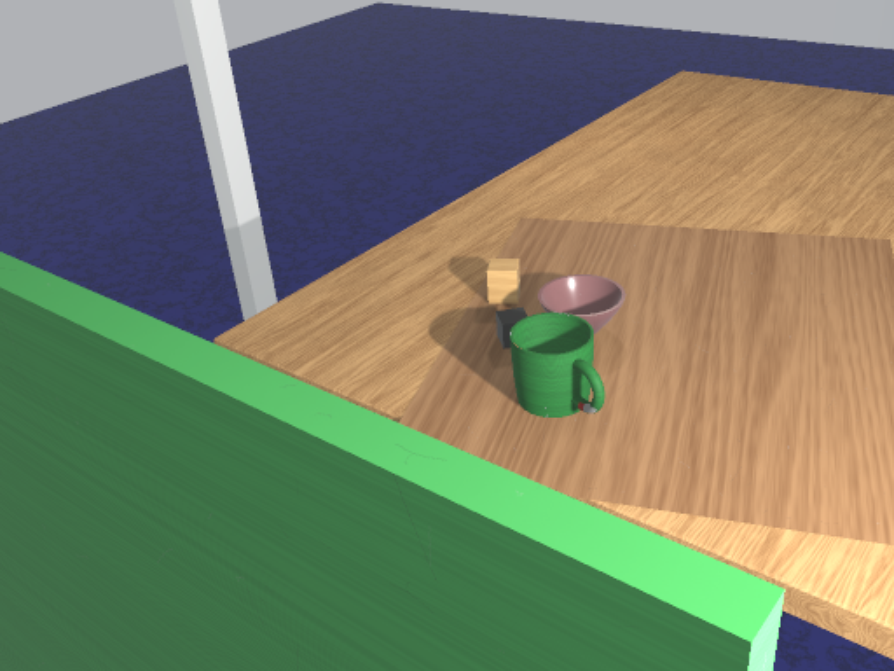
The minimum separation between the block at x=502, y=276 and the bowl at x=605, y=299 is 4.1 cm.
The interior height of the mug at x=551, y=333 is 6.2 cm.
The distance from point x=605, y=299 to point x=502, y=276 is 11.0 cm.
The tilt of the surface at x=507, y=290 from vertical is 1°.
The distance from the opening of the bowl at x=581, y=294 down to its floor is 3.5 cm.
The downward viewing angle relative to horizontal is 31°.
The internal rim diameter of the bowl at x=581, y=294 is 7.8 cm.
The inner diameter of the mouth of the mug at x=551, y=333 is 6.7 cm.
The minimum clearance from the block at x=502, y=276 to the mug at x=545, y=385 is 13.9 cm.
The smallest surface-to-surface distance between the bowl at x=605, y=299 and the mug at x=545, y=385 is 4.4 cm.
